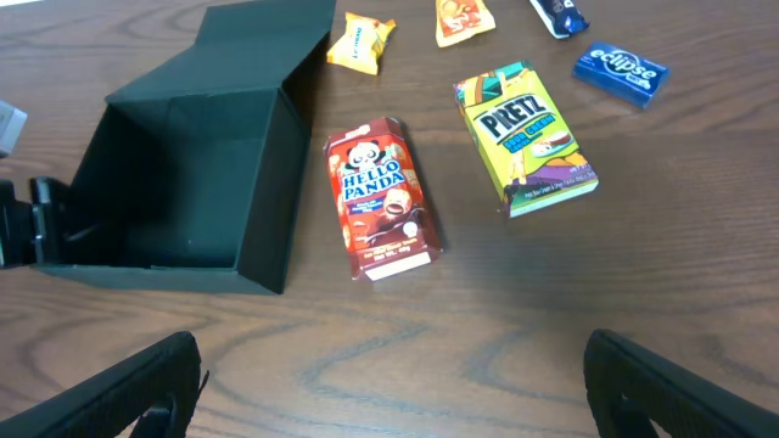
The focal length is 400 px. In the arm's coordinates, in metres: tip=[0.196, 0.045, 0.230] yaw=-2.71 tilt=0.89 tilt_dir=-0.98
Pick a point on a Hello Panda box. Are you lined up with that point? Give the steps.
Hello Panda box: at (391, 237)
Where the gripper would land if lowered straight down: (447, 393)
Offset right in the picture ≈ -0.036 m
Offset up in the picture ≈ 0.117 m
Picture right, in the arm's axes = (cos(yaw), sin(yaw)) = (cos(-2.71), sin(-2.71)) = (-0.908, -0.418)
Picture up, in the arm's axes = (-sin(yaw), cos(yaw)) = (0.418, -0.908)
Move = offset right · picture right + offset up · picture up = -0.036 · (-0.908, -0.418) + 0.117 · (0.418, -0.908) = (0.082, -0.091) m
New position = tip + move = (0.196, 0.045) + (0.082, -0.091) = (0.278, -0.046) m
Distance to move = √(0.082² + (-0.091)²) = 0.122 m
Lined up (within 0.02 m)? 0.122 ≥ 0.02, so no
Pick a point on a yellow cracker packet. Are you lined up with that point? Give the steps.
Yellow cracker packet: at (466, 20)
Where the gripper would land if lowered straight down: (447, 393)
Offset right in the picture ≈ 0.048 m
Offset up in the picture ≈ 0.383 m
Picture right, in the arm's axes = (cos(yaw), sin(yaw)) = (cos(-2.71), sin(-2.71)) = (-0.908, -0.418)
Picture up, in the arm's axes = (-sin(yaw), cos(yaw)) = (0.418, -0.908)
Move = offset right · picture right + offset up · picture up = 0.048 · (-0.908, -0.418) + 0.383 · (0.418, -0.908) = (0.117, -0.368) m
New position = tip + move = (0.196, 0.045) + (0.117, -0.368) = (0.313, -0.323) m
Distance to move = √(0.117² + (-0.368)²) = 0.386 m
Lined up (within 0.02 m)? 0.386 ≥ 0.02, so no
